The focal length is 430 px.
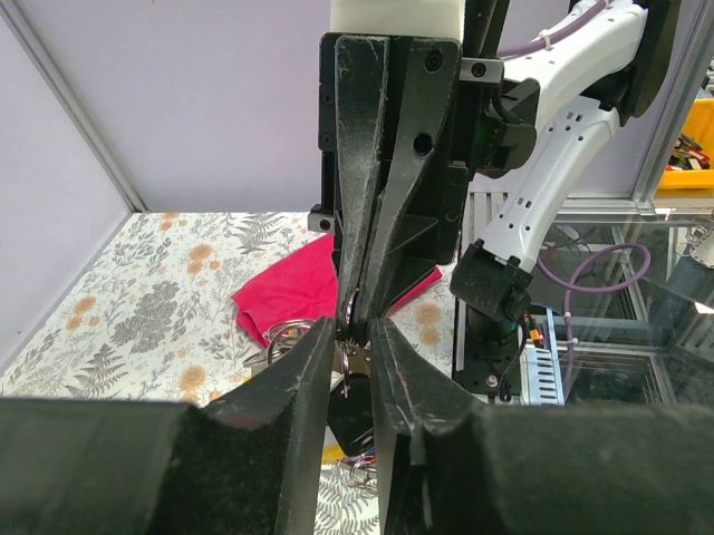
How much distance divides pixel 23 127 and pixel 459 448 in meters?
0.950

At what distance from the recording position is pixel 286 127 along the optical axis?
785 mm

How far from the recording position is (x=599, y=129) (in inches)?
17.66

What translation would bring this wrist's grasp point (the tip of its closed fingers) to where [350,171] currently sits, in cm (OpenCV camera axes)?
(0.0, -5.9, 2.0)

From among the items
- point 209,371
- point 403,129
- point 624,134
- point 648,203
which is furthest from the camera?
point 648,203

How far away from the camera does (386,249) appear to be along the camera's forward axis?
15.8cm

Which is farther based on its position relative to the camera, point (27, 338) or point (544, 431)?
point (27, 338)

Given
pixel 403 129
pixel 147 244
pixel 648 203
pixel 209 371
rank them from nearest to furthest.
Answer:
pixel 403 129 < pixel 209 371 < pixel 648 203 < pixel 147 244

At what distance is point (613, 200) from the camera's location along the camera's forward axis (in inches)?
29.70

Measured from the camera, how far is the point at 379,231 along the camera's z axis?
0.159 metres

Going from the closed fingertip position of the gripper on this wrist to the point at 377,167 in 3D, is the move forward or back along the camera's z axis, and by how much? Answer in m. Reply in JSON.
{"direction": "forward", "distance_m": 0.020}

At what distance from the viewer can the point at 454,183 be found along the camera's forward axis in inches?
7.77

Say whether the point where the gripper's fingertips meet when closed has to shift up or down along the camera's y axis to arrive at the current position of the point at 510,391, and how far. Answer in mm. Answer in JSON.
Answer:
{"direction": "down", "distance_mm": 128}

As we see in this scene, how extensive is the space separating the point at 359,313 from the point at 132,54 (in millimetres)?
803

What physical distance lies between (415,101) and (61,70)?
883 millimetres

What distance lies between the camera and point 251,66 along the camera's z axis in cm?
71.5

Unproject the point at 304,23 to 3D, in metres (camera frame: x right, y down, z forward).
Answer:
(-0.085, -0.379, 0.653)

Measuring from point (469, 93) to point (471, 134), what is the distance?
0.060 ft

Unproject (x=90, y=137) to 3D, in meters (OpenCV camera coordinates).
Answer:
(-0.536, -0.271, 0.855)

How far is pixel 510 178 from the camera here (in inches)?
30.84

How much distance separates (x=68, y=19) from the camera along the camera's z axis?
71.0cm

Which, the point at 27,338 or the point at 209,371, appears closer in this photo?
the point at 209,371

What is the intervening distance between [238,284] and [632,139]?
2.266ft

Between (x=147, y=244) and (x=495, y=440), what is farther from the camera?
(x=147, y=244)

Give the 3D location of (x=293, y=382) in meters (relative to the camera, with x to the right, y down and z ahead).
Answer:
(-0.013, 0.022, 0.088)

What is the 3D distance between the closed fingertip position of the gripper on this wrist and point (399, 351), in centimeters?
4.3

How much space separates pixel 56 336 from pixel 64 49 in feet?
1.635
